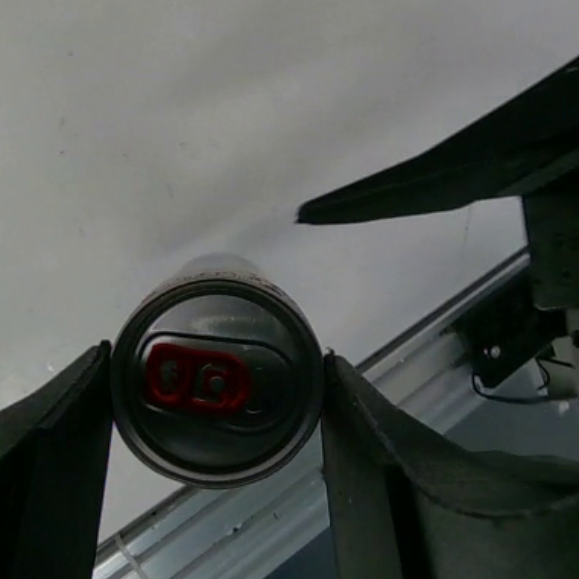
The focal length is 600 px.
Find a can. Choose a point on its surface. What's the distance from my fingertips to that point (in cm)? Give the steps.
Where the fingertips would meet: at (223, 365), depth ≈ 14.9 cm
Can: at (216, 362), depth ≈ 14.0 cm
Ahead = object depth − fingertip depth = 14.0 − 14.9 = -0.9 cm
Right of the fingertips ≈ -0.1 cm
Down from the fingertips ≈ -0.2 cm
Distance = √(ahead² + right² + down²) = √((-0.9)² + (-0.1)² + (-0.2)²) = 0.9 cm
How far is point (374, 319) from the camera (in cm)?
46.2
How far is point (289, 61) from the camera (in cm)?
41.5
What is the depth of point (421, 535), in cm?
6.7
